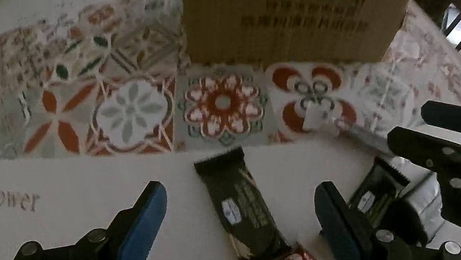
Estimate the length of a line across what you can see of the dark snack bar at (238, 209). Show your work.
Physical span ≈ 3.5 cm
Endpoints: (218, 219), (263, 198)
Span in the image = sqrt((263 - 218)^2 + (219 - 198)^2) = 50 px
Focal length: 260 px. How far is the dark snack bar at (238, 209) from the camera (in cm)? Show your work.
Depth = focal length * physical span / span in the image = 260 * 3.5 / 50 = 18.2 cm
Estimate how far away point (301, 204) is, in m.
0.184
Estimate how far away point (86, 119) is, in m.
0.223
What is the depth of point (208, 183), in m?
0.185
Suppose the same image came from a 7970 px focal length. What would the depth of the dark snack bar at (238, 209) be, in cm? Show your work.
Depth = focal length * physical span / span in the image = 7970 * 3.5 / 50 = 557.9 cm
